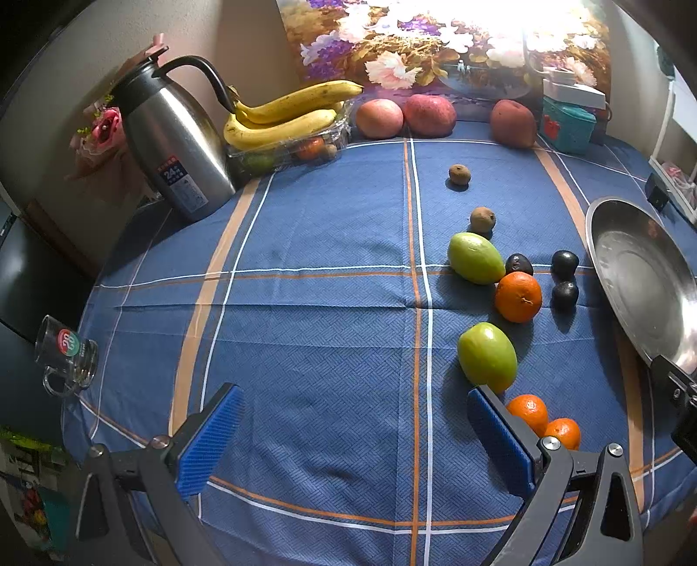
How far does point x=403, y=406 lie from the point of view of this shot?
~18.1 cm.
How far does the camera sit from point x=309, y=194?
~31.2 cm.
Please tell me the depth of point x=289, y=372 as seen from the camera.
~21.1 cm.
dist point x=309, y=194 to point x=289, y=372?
~21.9 cm.
